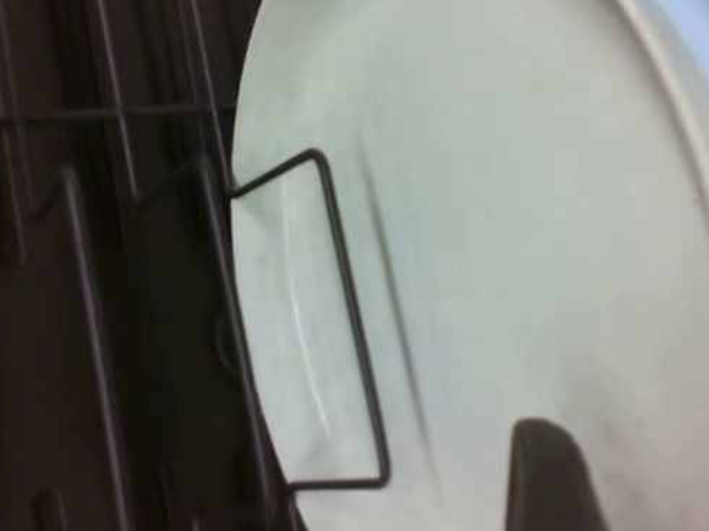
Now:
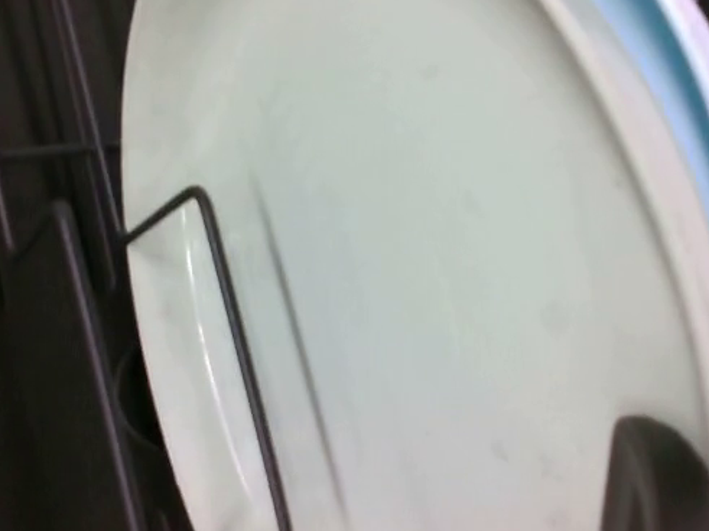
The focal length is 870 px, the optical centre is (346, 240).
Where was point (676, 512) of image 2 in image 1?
on the gripper
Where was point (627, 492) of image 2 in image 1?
on the gripper
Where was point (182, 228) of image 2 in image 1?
[279, 188]
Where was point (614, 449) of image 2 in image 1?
on the gripper
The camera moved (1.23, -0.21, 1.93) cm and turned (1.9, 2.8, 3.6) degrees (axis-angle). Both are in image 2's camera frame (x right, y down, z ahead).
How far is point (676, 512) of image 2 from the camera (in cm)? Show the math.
Match in image 1: it moves with the camera, so can't triangulate
Depth by eye ≈ 8.9 cm
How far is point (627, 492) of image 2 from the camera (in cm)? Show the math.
Match in image 1: it moves with the camera, so can't triangulate
Depth by eye ≈ 10.3 cm
